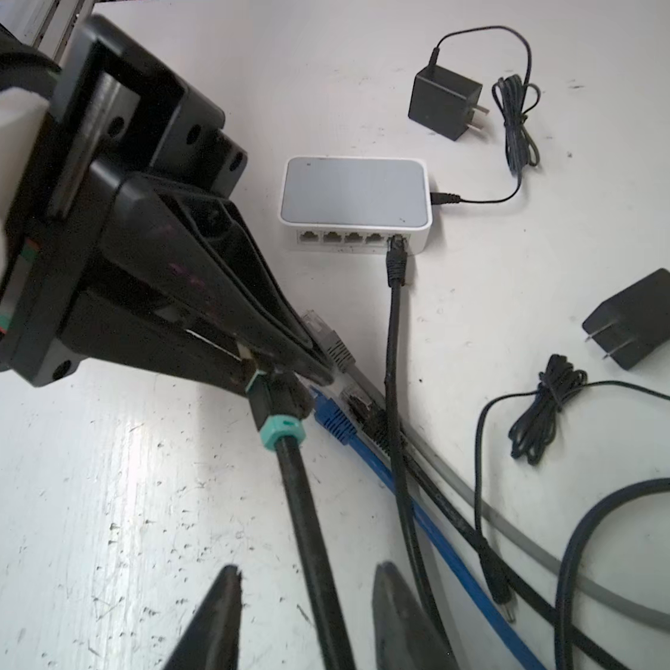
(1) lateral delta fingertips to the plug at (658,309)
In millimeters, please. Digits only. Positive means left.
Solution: -200
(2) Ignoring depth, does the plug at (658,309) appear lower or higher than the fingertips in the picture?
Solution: higher
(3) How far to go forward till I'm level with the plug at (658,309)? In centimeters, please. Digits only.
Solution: 14.8
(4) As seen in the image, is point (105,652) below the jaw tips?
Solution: yes
